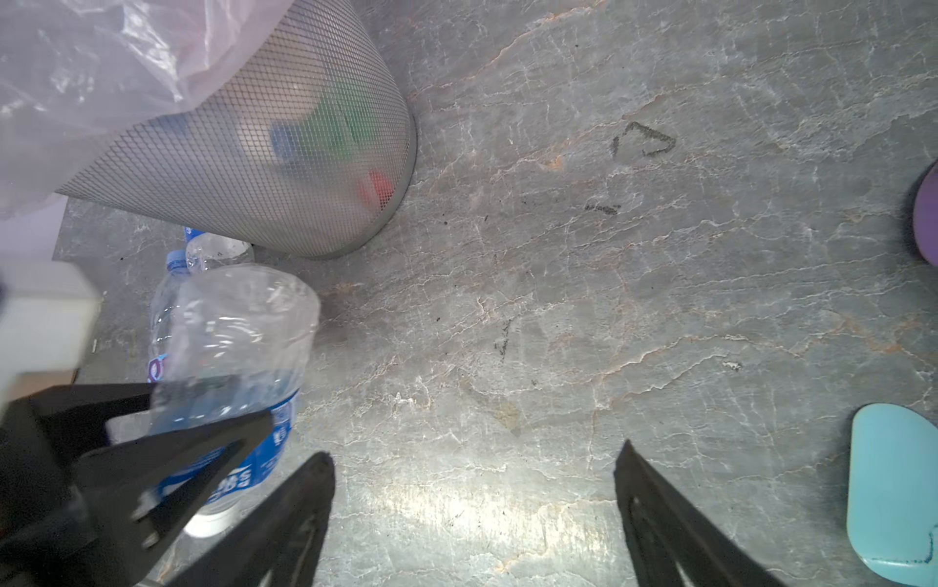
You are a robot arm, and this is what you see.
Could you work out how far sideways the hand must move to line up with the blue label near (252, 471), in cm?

14.0 cm to the left

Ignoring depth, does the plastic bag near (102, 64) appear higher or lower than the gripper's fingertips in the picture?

higher

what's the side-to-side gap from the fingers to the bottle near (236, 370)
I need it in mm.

135 mm to the left

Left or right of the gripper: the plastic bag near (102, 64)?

left

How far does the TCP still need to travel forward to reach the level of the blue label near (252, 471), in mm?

77 mm

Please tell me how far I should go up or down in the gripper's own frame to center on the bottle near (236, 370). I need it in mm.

40 mm down

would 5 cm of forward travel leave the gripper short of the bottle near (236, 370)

yep

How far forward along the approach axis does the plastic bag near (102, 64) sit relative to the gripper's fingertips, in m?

0.078 m

